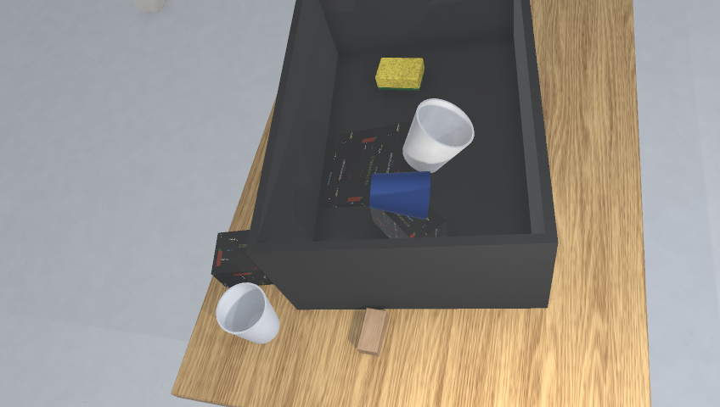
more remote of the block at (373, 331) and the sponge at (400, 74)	the sponge
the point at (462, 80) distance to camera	110.2cm
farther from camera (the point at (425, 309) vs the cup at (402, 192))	the point at (425, 309)
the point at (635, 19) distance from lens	203.0cm
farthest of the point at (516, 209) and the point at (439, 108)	the point at (516, 209)
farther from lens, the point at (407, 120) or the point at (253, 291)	the point at (407, 120)
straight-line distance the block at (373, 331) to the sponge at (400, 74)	52.0cm
